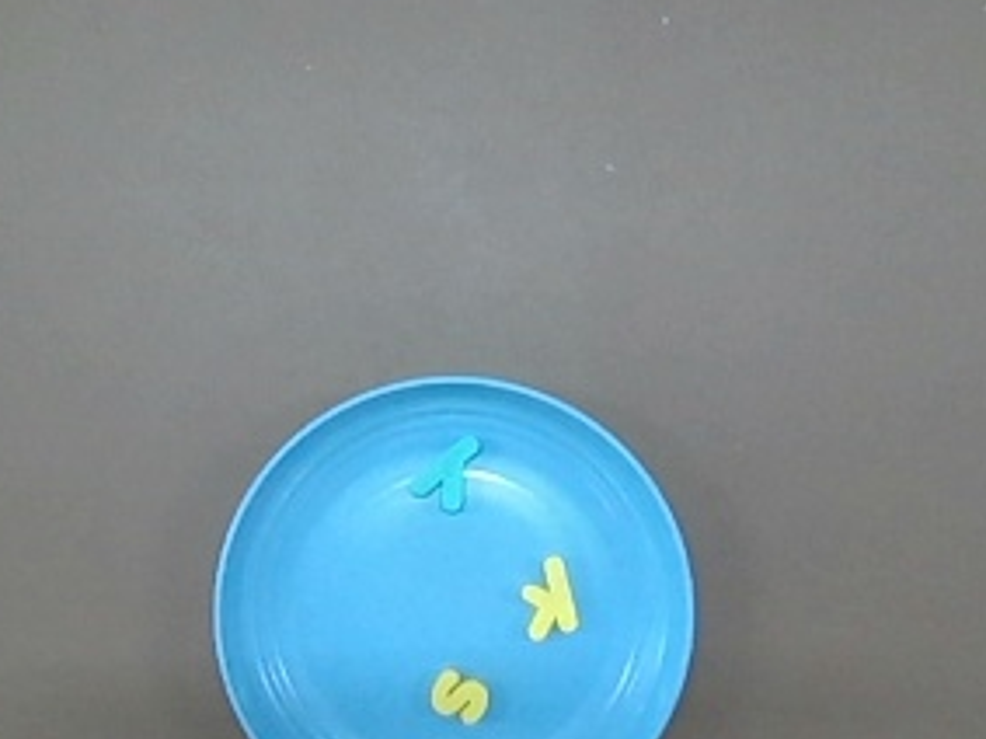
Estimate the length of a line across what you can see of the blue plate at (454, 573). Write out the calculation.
Physical size ≈ 19.5 cm
Edges: (217, 613), (691, 613)
Size in pixels = 691 − 217 = 474 px
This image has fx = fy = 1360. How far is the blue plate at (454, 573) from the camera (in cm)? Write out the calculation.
Distance from the camera = focal length × physical size ÷ size in pixels = 1360 × 19.5 ÷ 474 = 55.9 cm
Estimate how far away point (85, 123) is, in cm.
56.8
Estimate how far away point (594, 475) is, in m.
0.566
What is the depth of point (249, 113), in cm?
56.8
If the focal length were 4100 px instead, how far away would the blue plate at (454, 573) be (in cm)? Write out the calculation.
Distance from the camera = focal length × physical size ÷ size in pixels = 4100 × 19.5 ÷ 474 = 168.7 cm
